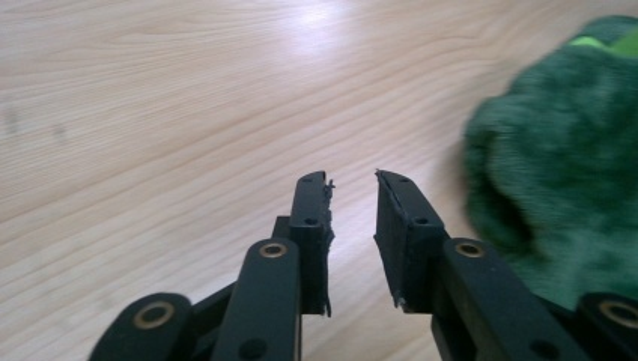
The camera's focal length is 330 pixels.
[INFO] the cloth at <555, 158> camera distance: 15.4 cm
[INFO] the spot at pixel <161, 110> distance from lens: 19.1 cm
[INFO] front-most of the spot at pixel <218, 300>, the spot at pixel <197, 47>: the spot at pixel <218, 300>
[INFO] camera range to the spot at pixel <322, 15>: 24.8 cm
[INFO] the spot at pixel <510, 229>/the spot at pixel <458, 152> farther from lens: the spot at pixel <458, 152>
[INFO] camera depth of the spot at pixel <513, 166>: 15.1 cm
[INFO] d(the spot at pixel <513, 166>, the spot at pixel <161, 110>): 19.0 cm
